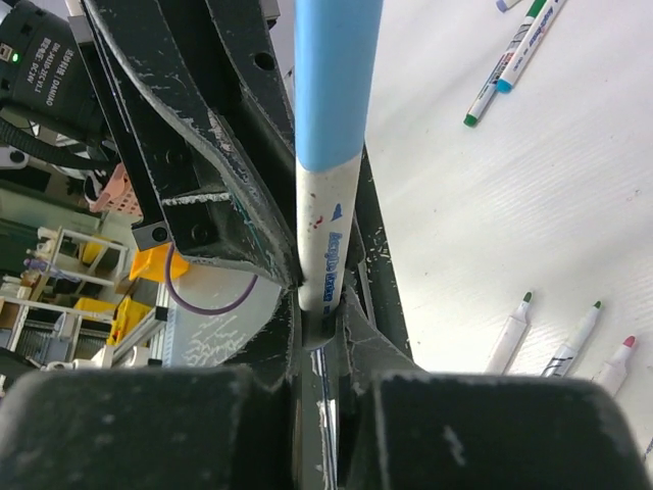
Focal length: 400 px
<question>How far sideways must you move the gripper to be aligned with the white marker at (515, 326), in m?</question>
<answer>Right 0.131 m</answer>
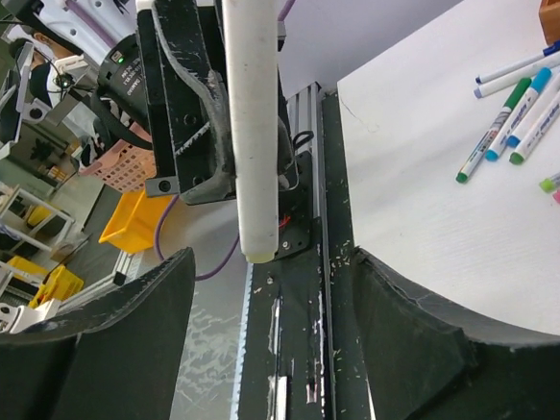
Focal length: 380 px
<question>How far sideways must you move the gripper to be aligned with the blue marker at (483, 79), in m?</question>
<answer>Right 0.258 m</answer>
